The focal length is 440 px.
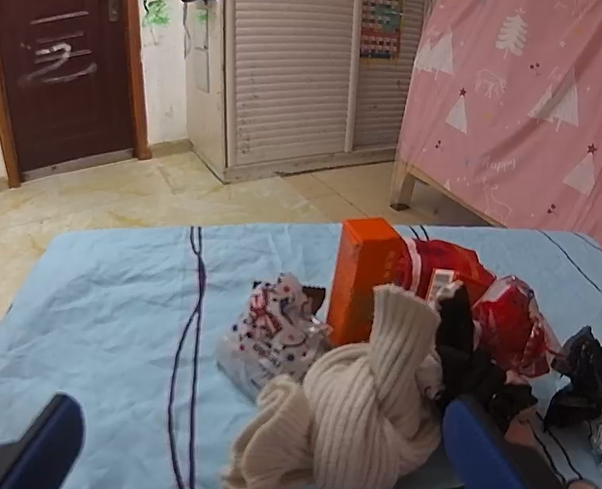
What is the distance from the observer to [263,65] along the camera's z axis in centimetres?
206.5

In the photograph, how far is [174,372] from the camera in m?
0.25

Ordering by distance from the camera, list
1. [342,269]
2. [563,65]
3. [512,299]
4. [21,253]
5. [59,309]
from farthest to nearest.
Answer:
1. [21,253]
2. [563,65]
3. [59,309]
4. [342,269]
5. [512,299]

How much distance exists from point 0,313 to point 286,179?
1.59 meters

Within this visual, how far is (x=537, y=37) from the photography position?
4.430 ft

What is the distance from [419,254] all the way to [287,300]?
13.4 cm

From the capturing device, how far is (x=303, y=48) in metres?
2.12

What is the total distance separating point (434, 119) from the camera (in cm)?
181.4

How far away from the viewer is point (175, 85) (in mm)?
2477

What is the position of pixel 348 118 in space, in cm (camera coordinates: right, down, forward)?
(27.8, -72.8, 246.9)

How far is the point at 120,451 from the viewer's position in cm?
19.1

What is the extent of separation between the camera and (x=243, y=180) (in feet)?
7.68

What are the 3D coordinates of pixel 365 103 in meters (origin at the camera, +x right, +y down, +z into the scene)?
(0.386, -0.838, 2.497)

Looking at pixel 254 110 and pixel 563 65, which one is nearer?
pixel 563 65

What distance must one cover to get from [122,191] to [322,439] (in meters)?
2.26

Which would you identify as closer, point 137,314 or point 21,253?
point 137,314

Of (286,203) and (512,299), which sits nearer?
(512,299)

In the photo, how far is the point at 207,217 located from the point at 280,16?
3.471ft

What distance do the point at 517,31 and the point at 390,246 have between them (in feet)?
5.44

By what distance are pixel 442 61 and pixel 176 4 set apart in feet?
4.99

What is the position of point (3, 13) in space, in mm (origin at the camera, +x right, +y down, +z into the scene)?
(-1580, -1324, 1757)

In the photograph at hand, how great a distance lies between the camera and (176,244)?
0.36 m

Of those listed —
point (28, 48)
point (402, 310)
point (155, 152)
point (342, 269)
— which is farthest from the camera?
point (155, 152)
